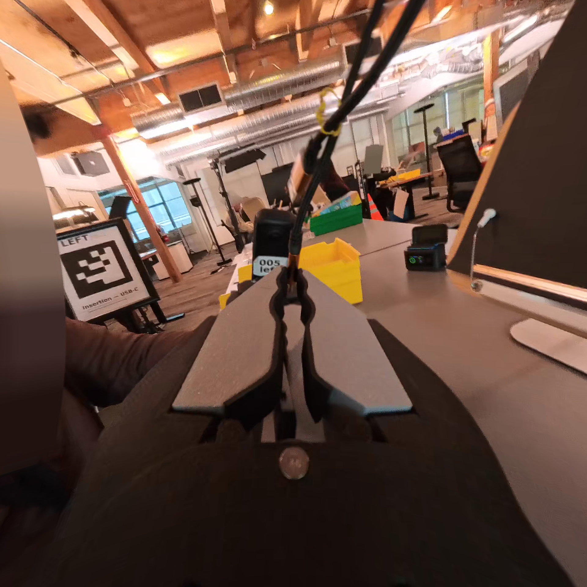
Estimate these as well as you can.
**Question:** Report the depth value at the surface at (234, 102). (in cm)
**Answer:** 404.8 cm

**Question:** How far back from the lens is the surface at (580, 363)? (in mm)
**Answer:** 246 mm

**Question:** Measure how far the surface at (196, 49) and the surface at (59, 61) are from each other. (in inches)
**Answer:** 69.3 in

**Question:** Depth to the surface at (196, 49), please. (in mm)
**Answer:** 3653 mm

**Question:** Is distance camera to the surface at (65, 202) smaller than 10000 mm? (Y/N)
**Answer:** Y

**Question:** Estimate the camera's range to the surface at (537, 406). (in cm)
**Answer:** 22.6 cm

